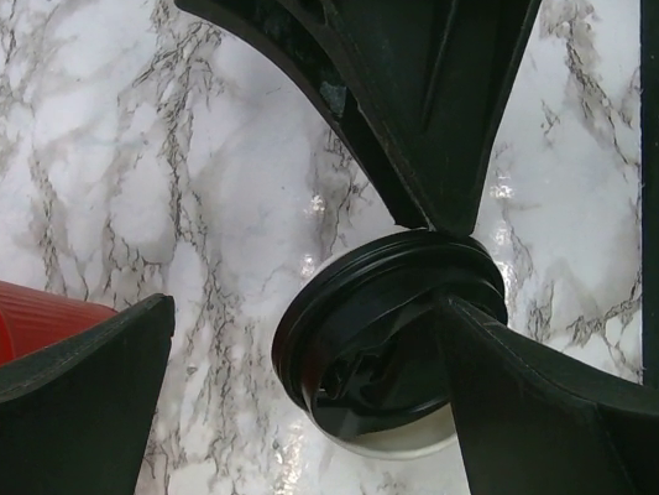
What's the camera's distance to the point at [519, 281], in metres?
0.309 metres
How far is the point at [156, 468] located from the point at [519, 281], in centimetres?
25.5 centimetres
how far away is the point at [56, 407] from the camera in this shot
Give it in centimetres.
8.5 centimetres
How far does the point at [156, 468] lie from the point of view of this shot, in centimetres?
29.3 centimetres
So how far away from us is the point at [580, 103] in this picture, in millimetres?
336 millimetres
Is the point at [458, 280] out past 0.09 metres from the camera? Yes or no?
Yes
